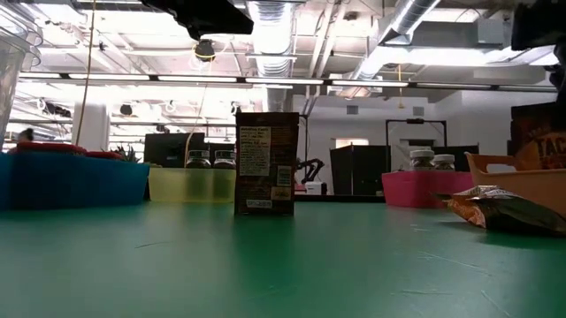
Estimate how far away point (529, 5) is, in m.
0.30
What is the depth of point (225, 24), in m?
0.39
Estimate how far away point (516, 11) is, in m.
0.31
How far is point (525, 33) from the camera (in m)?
0.32
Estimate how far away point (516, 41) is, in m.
0.34
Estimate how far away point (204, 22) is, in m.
0.38
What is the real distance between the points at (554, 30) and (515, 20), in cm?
3.8
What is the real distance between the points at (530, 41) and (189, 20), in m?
0.43
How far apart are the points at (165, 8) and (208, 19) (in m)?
0.06
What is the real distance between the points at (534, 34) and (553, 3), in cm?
3.1
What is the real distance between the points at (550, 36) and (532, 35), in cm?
1.8
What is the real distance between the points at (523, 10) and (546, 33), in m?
0.04
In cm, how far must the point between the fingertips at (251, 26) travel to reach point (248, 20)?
1.3
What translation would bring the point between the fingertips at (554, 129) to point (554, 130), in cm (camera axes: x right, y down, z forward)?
1.4, 0.0, 1.4
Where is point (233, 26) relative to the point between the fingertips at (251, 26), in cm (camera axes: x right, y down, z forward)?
-2.3, 0.7, -1.6
